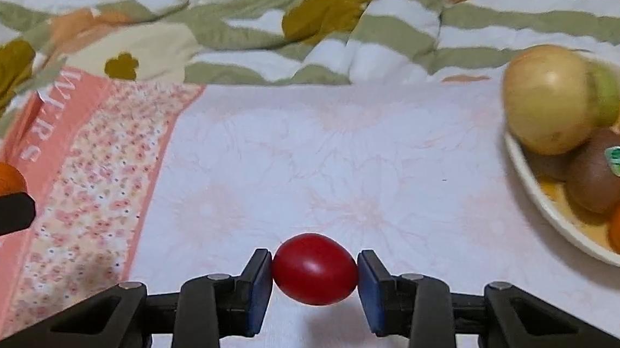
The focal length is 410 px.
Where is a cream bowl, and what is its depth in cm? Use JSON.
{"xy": [572, 234], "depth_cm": 19.5}
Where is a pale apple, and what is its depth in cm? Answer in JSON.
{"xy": [550, 100], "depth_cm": 20.2}
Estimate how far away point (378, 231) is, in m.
0.25
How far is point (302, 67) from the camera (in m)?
0.58
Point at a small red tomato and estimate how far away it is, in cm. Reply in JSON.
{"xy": [314, 277], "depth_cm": 12.9}
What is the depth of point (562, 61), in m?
0.20
